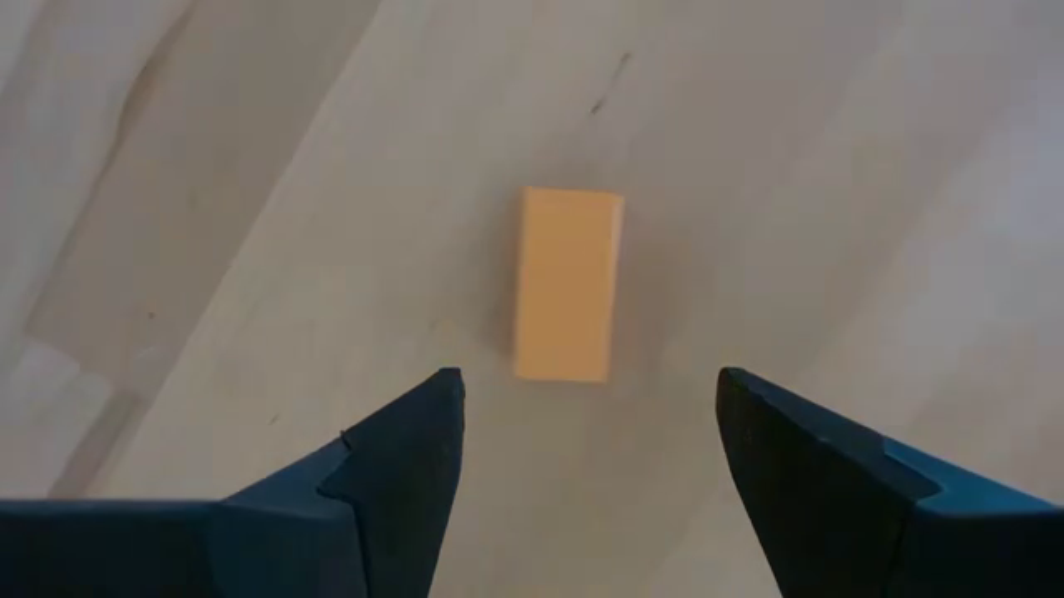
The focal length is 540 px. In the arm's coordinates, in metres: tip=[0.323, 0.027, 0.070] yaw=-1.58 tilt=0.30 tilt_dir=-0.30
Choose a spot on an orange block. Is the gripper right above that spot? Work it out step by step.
Orange block: at (567, 284)
Spot straight below the gripper: (550, 350)
Error right in the picture: about 0.006 m
Error up in the picture: about 0.022 m
Picture right, in the arm's axes = (cos(yaw), sin(yaw)) = (cos(-1.58), sin(-1.58)) = (-0.009, -1.000)
Picture up, in the arm's axes = (-sin(yaw), cos(yaw)) = (1.000, -0.009)
Move = error right * picture right + error up * picture up = 0.006 * (-0.009, -1.000) + 0.022 * (1.000, -0.009) = (0.022, -0.006) m
Goal = tip + move = (0.323, 0.027) + (0.022, -0.006) = (0.345, 0.021) m
Distance to move = sqrt(0.022^2 + (-0.006)^2) = 0.023 m
Lined up (within 0.02 m)? 0.023 >= 0.02, so no
